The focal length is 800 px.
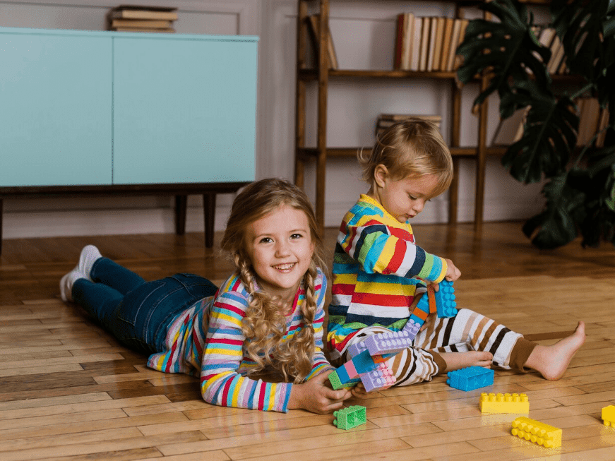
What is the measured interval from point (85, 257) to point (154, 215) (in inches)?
58.5

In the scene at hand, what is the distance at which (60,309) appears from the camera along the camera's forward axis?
2.30 m

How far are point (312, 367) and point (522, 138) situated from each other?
82.1 inches

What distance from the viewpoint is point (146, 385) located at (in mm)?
1641

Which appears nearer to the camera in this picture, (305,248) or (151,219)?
(305,248)

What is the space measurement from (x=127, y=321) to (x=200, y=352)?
310mm

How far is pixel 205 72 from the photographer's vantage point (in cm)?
328

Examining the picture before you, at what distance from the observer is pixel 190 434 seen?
4.49 feet

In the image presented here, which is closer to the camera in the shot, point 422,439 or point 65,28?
point 422,439

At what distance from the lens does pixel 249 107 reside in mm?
3365

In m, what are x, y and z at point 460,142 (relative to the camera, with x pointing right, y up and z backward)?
(0.84, 0.48, -4.39)

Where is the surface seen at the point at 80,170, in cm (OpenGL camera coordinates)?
(-89, 24, -316)

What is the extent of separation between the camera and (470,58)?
3.47 metres

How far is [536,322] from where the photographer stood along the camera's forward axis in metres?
2.23

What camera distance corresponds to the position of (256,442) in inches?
52.9

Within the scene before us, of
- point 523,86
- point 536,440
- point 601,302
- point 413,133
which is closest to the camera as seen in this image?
point 536,440

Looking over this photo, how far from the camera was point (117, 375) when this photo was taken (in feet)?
5.59

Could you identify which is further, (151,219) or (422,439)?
(151,219)

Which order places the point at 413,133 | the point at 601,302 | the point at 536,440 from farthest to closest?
the point at 601,302
the point at 413,133
the point at 536,440

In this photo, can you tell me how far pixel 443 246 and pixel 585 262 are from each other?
618mm

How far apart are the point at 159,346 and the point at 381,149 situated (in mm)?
651

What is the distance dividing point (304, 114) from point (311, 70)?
24 cm

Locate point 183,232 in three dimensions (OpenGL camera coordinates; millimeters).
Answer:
(-590, -10, -3810)
